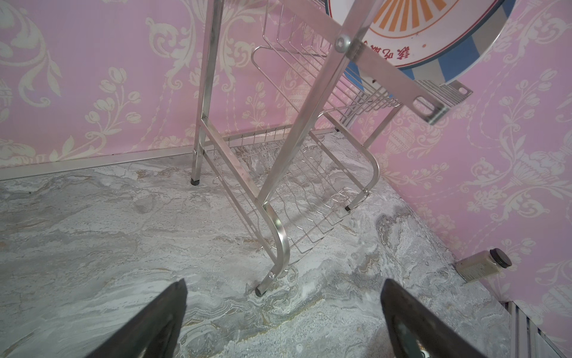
**Question:** What distance is the point at column 88, row 206 from the camera at? Tell me briefly.
**Answer:** Maybe 30.4 cm.

**Question:** how far is the point at column 504, row 133 from the dish rack at column 304, row 124 in real life
Tell me briefly.
**Answer:** ~67.4 cm

**Question:** Is the dish rack at column 304, row 124 more remote from the camera than the point at column 504, row 133? (yes/no)
**Answer:** no

**Question:** Range to the point at column 274, row 256? Answer in a sentence.
**Answer:** The depth is 28.2 cm.

**Question:** What depth would a depth sensor at the camera report for the point at column 262, row 311? Answer in a sentence.
**Answer:** The depth is 31.0 cm.

**Question:** Based on this photo, what's the distance between the point at column 210, row 246 and the point at column 262, row 311? Tell me briefly.
**Answer:** Roughly 12.7 cm in a straight line.

